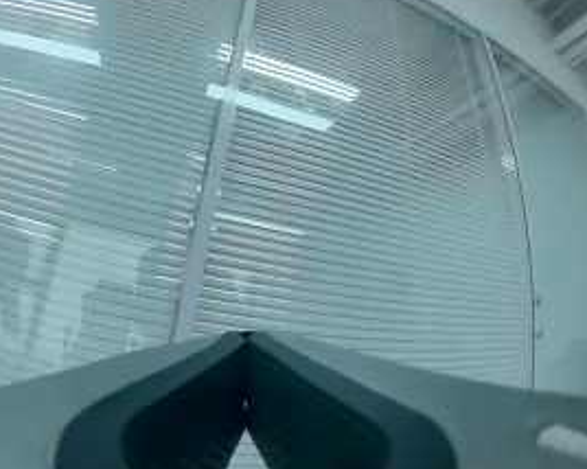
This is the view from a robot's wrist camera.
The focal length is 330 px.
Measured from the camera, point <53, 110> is 55.2 cm away.
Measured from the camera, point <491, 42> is 135.7 cm away.
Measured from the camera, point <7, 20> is 51.7 cm away.
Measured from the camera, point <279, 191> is 73.7 cm away.
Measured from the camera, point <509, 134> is 119.6 cm away.
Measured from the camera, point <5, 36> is 51.3 cm away.
